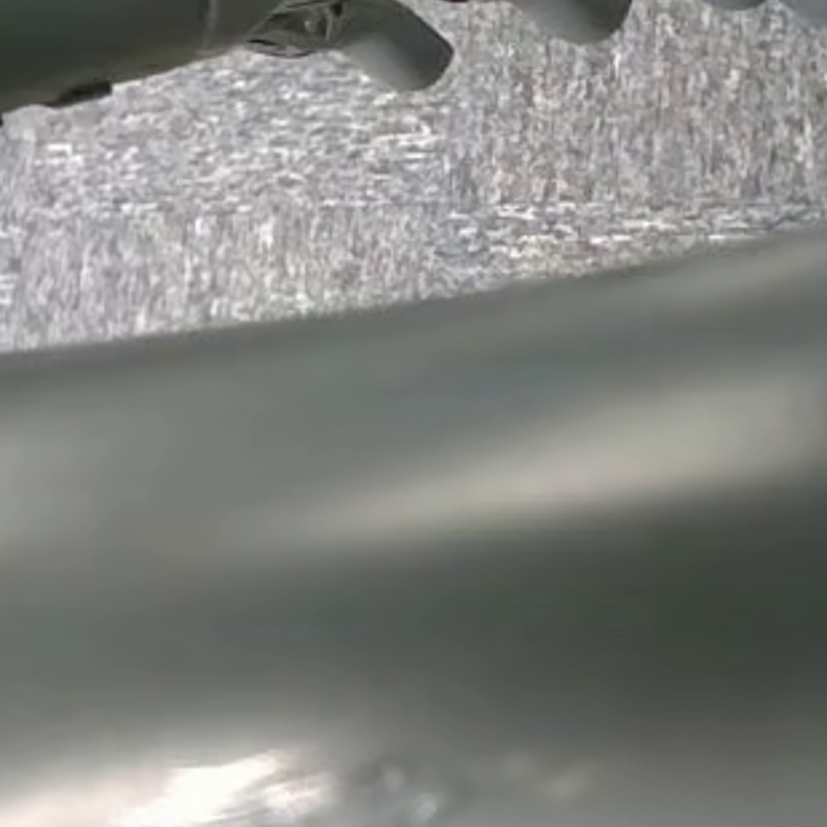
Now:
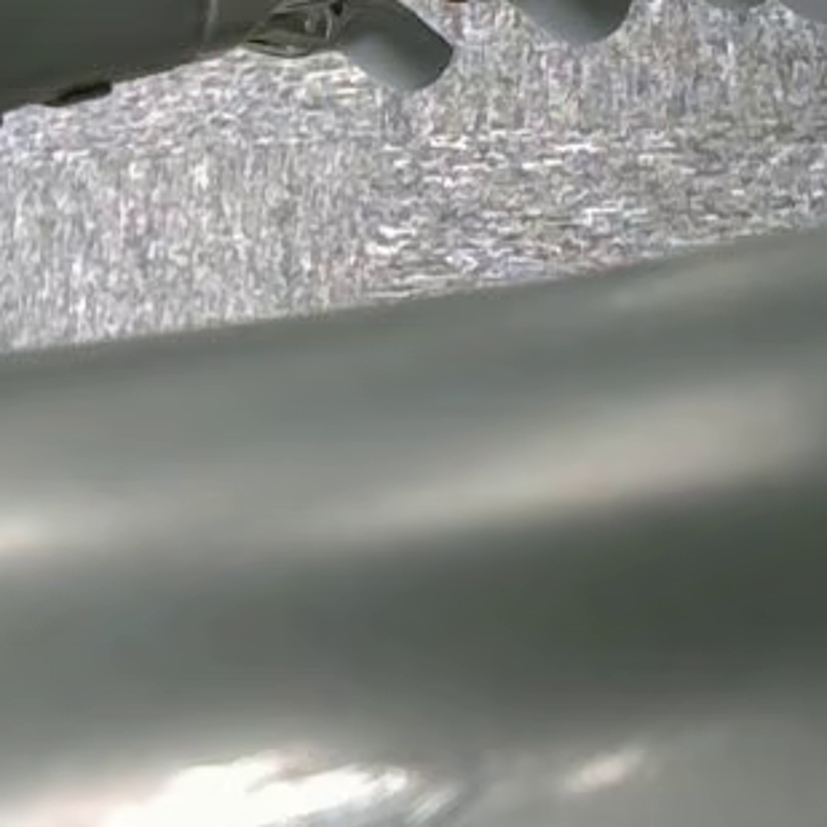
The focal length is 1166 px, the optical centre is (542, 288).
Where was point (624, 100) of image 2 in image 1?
[697, 177]
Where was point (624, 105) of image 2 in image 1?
[697, 183]
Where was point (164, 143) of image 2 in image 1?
[230, 199]
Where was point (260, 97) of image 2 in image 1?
[328, 159]
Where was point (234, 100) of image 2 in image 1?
[301, 160]
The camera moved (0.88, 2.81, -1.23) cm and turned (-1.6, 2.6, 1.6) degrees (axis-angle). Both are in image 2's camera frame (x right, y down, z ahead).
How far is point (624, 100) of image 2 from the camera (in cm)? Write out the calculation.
Same point in image 1: (697, 177)
Lens distortion: small
With the camera's turn undone = (697, 177) rotated by (1.6, -2.6, -1.6) degrees = (640, 141)
Parallax in y = 141 - 100 = 41 px
Pixels from centre = 141 - 288 = -147 px
Depth = (focal length · move down - pixels from centre · move ahead) / parallax = (1166 · 2.81 - (-147) · (-1.23)) / 41 = (3276.46 - 180.81) / 41 = 3095.65 / 41 = 75.5 cm
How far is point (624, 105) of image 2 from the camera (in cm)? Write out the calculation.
Same point in image 1: (697, 183)
Lens distortion: small
With the camera's turn undone = (697, 183) rotated by (1.6, -2.6, -1.6) degrees = (640, 147)
Parallax in y = 147 - 105 = 42 px
Pixels from centre = 147 - 288 = -141 px
Depth = (focal length · move down - pixels from centre · move ahead) / parallax = (1166 · 2.81 - (-141) · (-1.23)) / 42 = (3276.46 - 173.43) / 42 = 3103.03 / 42 = 73.9 cm
